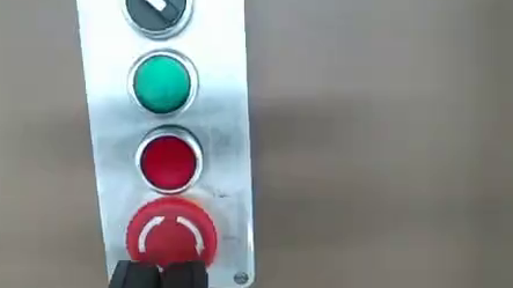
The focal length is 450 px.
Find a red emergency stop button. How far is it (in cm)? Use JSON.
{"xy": [173, 236], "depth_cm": 18.6}
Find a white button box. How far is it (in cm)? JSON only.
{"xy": [225, 93], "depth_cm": 19.3}
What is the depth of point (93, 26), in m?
0.189
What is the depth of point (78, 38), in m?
0.260
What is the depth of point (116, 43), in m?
0.189
